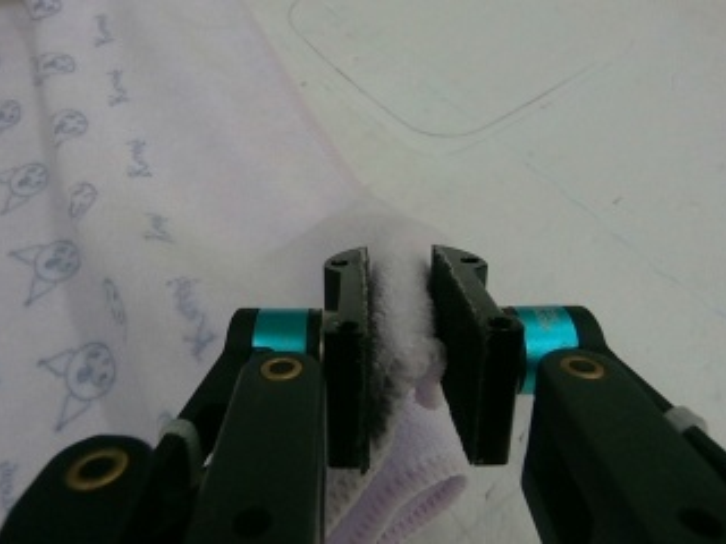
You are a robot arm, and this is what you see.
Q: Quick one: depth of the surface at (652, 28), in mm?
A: Approx. 235 millimeters
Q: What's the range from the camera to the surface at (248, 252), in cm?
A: Approx. 17.6 centimeters
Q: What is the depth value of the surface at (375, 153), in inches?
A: Approx. 8.0 inches
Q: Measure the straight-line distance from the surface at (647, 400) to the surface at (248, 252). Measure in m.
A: Approx. 0.138 meters
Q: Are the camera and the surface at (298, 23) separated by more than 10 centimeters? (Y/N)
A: Y
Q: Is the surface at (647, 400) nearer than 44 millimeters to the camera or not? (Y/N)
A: N
